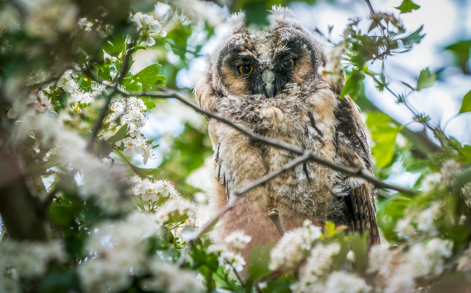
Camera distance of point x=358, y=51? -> The camera is 491 millimeters from point x=358, y=51.
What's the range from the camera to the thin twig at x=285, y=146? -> The thin twig at x=285, y=146 sits about 398 millimeters away.
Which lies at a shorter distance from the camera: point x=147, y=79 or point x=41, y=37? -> Point x=41, y=37.
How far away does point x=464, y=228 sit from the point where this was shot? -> It's about 386 millimeters away.
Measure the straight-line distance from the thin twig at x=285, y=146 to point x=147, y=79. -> Roughly 238 millimeters.
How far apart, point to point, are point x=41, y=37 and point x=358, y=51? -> About 321 millimeters, straight-line.
